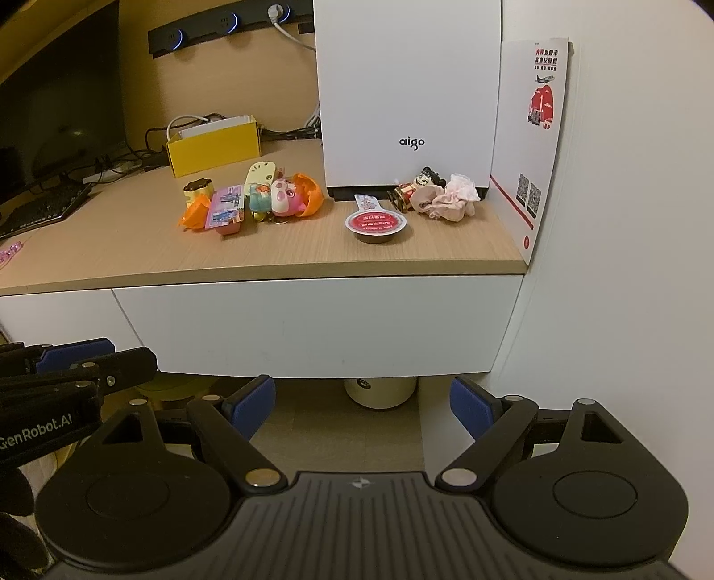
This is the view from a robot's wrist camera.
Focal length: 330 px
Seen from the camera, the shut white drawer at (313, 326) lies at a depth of 35 centimeters.
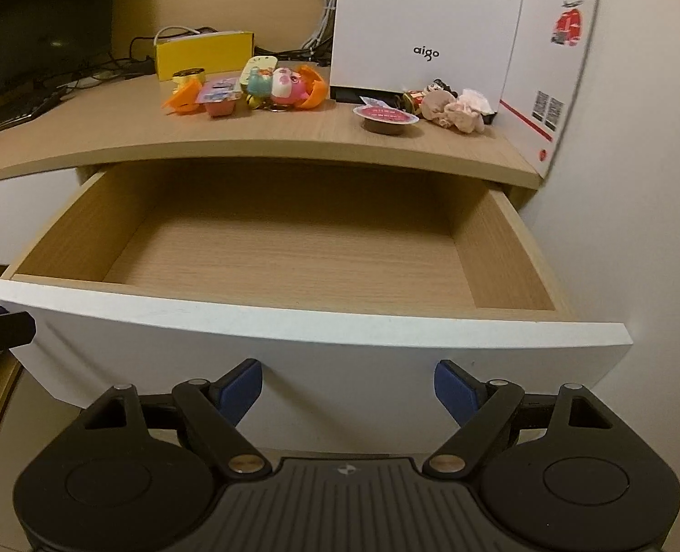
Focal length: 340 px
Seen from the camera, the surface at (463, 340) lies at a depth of 12 centimeters.
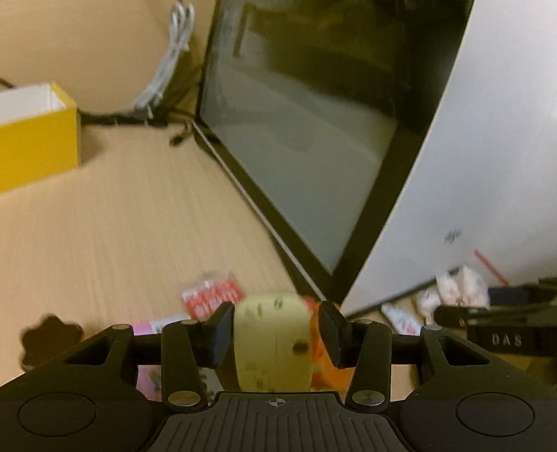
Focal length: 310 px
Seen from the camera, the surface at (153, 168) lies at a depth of 35 centimeters.
